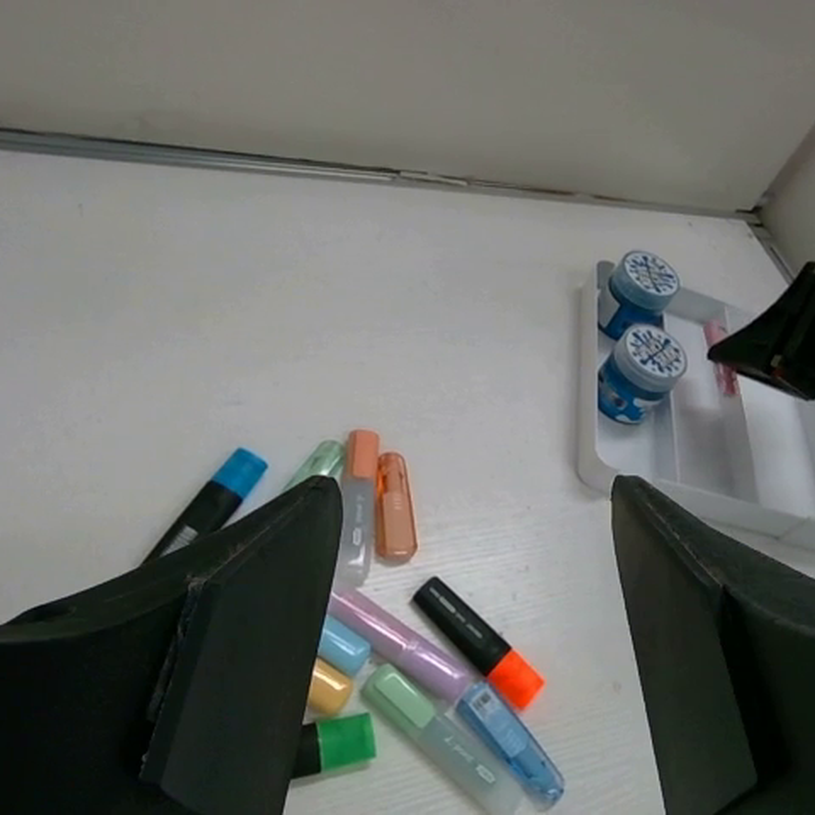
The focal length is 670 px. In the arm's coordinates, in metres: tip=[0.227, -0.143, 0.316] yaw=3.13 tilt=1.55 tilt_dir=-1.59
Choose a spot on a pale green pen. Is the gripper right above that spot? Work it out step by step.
Pale green pen: at (328, 459)
Going straight down, the gripper lands at: (320, 751)
Error right in the image ≈ -0.025 m
Error up in the image ≈ 0.193 m
Image right, in the arm's axes = (cos(yaw), sin(yaw)) = (cos(3.13), sin(3.13)) = (-1.000, 0.012)
Image up, in the arm's axes = (-sin(yaw), cos(yaw)) = (-0.012, -1.000)
Move = error right × image right + error up × image up = -0.025 × (-1.000, 0.012) + 0.193 × (-0.012, -1.000) = (0.023, -0.193) m
Target = tip + move = (0.227, -0.143) + (0.023, -0.193) = (0.250, -0.336) m
Length of the move = √(0.023² + (-0.193)²) = 0.194 m
Lined up (within 0.02 m)? 0.194 ≥ 0.02, so no
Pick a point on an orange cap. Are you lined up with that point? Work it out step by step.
Orange cap: at (513, 678)
Going straight down, the gripper lands at: (320, 751)
Error right in the image ≈ 0.115 m
Error up in the image ≈ 0.050 m
Image right, in the arm's axes = (cos(yaw), sin(yaw)) = (cos(3.13), sin(3.13)) = (-1.000, 0.012)
Image up, in the arm's axes = (-sin(yaw), cos(yaw)) = (-0.012, -1.000)
Move = error right × image right + error up × image up = 0.115 × (-1.000, 0.012) + 0.050 × (-0.012, -1.000) = (-0.116, -0.049) m
Target = tip + move = (0.227, -0.143) + (-0.116, -0.049) = (0.111, -0.192) m
Length of the move = √((-0.116)² + (-0.049)²) = 0.126 m
Lined up (within 0.02 m)? 0.126 ≥ 0.02, so no
